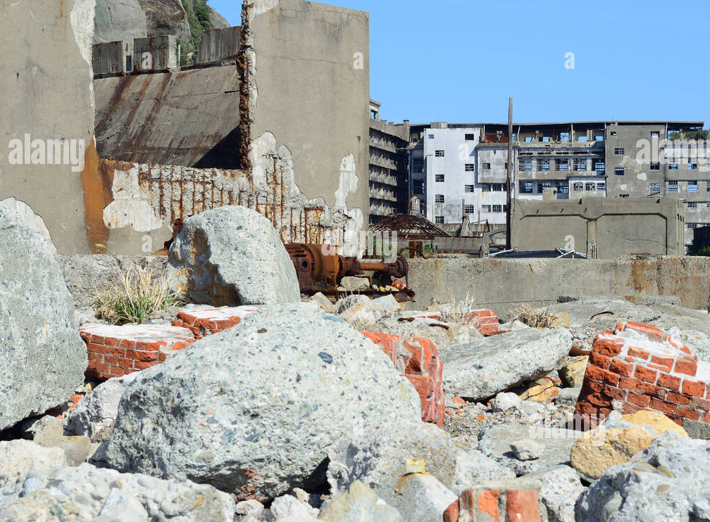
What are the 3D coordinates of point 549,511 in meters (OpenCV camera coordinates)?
(0.73, 0.94, 3.03)

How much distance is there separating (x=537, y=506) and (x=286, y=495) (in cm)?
106

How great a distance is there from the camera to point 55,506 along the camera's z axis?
8.71 ft

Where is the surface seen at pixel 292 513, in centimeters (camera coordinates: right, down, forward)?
(-24, 97, 311)

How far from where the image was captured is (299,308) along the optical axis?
405 cm

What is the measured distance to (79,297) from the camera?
762 cm

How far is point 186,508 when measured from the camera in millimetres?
2980

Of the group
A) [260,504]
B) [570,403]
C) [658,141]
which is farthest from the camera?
[658,141]

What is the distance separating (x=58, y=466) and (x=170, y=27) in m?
35.7

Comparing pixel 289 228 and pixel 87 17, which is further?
pixel 289 228

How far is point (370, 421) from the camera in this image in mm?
3608

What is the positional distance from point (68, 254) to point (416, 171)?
2816 inches

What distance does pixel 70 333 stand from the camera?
4.95 meters

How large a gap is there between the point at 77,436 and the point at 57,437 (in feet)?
0.38

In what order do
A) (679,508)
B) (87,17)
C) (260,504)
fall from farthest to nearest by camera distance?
(87,17) > (260,504) > (679,508)

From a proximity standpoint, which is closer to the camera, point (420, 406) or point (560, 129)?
point (420, 406)

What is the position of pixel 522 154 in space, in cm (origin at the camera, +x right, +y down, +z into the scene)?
(1570, -1001, 7663)

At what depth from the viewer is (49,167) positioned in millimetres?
9087

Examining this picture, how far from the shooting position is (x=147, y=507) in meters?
2.97

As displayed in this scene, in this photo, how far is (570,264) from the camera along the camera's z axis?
10752 millimetres

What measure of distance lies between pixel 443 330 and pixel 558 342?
1766mm

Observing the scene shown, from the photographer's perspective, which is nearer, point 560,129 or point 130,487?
point 130,487

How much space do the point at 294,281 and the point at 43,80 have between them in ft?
12.5
